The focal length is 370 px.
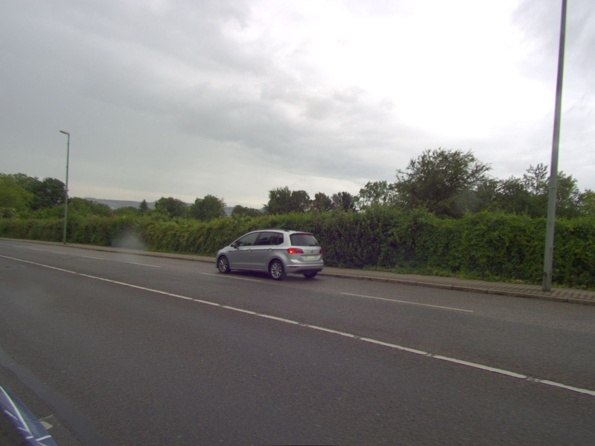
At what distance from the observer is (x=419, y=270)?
13.2 metres

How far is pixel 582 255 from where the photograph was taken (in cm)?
1012

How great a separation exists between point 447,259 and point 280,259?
19.9ft

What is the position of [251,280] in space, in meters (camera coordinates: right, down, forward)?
(-1.43, 1.74, 11.57)

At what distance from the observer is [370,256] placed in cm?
1479

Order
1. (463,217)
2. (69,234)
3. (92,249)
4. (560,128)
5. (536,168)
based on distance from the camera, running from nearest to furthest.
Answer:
1. (560,128)
2. (463,217)
3. (92,249)
4. (69,234)
5. (536,168)

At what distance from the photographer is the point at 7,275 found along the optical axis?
1247cm

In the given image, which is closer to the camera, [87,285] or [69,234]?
[87,285]

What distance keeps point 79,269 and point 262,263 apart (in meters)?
7.45

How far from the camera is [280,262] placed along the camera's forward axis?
11285mm

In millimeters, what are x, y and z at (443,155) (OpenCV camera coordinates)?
(6773, -3049, 16947)

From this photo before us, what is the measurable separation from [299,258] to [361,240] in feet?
16.7

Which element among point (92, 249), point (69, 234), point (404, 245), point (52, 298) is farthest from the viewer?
point (69, 234)

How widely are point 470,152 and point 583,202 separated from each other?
2282 inches

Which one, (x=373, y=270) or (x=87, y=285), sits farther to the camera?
(x=373, y=270)

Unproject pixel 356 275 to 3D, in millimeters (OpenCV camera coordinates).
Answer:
(2059, 1805, 12906)

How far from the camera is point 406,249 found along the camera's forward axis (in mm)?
14102

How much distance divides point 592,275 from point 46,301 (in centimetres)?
1339

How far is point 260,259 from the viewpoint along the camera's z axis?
39.0 ft

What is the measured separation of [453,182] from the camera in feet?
53.2

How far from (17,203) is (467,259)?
280ft

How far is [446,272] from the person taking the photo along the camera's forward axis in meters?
12.6

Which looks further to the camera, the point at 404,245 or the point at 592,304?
the point at 404,245
